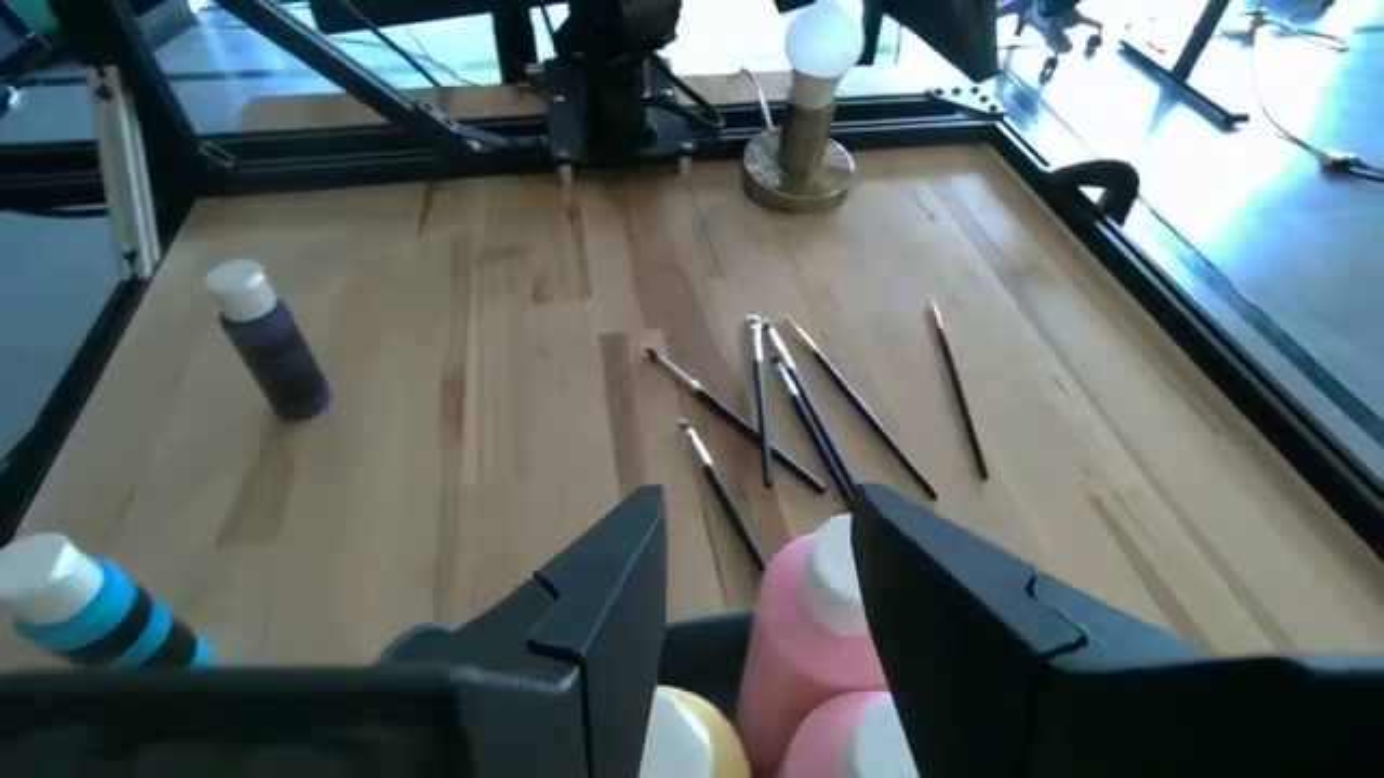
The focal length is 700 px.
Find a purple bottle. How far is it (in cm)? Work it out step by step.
Position in the image: (256, 320)
Edges: (223, 265), (315, 416)
Size in the image = √((315 − 223)² + (416 − 265)²) = 177 px
True size ≈ 10.3 cm
Distance = focal length × true size / size in the image = 700 × 10.3 / 177 = 40.7 cm
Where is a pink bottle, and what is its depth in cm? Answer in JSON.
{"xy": [809, 660], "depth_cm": 19.3}
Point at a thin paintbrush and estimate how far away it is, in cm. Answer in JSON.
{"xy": [818, 355], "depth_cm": 47.3}
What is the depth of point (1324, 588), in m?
0.368
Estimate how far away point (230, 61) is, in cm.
266.6
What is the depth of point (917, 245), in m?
0.566
